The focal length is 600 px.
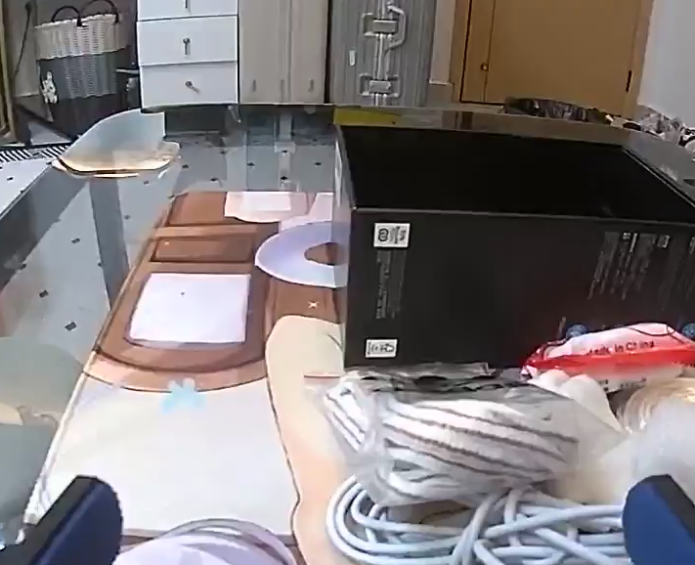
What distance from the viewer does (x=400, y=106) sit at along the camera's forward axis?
202.4 cm

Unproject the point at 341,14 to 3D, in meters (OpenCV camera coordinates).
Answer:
(-0.026, -0.892, 1.858)

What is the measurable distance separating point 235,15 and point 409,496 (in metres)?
1.984

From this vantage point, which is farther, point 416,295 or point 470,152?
point 470,152

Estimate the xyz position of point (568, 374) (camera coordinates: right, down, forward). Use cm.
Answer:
(7.6, 3.2, 19.6)

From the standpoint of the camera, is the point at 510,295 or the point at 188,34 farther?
the point at 188,34

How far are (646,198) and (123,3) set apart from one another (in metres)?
2.096

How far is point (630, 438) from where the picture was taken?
0.545ft

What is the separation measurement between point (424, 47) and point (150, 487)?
1.969m

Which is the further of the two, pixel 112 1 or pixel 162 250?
pixel 112 1

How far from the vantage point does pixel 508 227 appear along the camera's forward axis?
0.756 feet

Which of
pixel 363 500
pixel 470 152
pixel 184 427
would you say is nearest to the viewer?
pixel 363 500

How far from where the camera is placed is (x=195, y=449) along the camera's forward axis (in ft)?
0.693

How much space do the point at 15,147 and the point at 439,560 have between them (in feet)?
7.521

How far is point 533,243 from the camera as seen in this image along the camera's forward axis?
23.4 centimetres

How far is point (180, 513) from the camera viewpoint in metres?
0.184

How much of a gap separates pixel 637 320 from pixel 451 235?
0.102 metres

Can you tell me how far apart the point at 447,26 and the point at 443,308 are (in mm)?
2433

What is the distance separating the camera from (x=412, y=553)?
0.508 ft

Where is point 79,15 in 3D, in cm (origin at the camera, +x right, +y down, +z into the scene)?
(-103.9, -103.5, 199.0)

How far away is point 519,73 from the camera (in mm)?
2518

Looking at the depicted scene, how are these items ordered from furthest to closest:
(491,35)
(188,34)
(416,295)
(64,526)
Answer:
(491,35) → (188,34) → (416,295) → (64,526)

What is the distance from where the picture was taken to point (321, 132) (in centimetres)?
59.6
